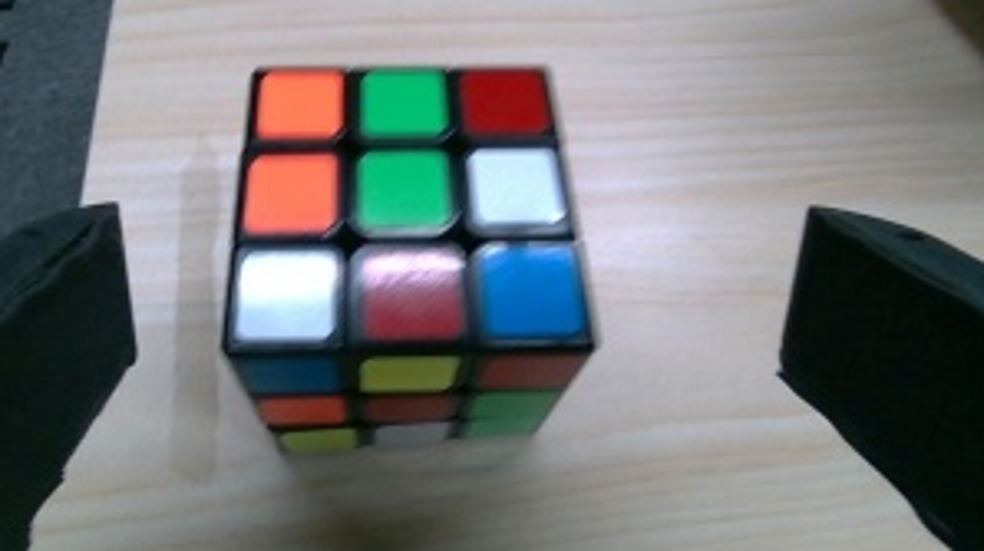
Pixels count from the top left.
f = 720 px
Estimate depth: the colour puzzle cube at pixel (411, 321). Report lengths in mm. Number only.
109

open gripper how much for the colour puzzle cube at pixel (411, 321)? Report lengths in mm. Number only.
55

